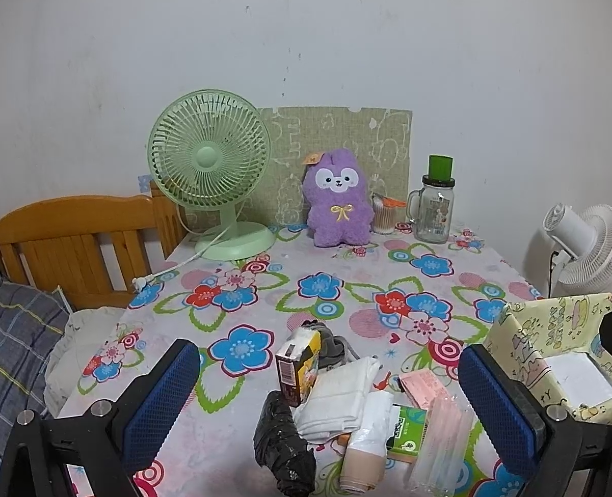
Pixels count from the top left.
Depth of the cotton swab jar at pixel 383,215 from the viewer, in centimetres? 68.9
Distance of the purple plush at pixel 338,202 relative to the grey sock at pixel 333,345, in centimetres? 36.0
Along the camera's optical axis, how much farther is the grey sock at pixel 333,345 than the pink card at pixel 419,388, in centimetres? 4.5
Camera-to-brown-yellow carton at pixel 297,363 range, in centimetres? 26.8
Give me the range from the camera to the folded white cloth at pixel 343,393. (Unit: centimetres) 25.5
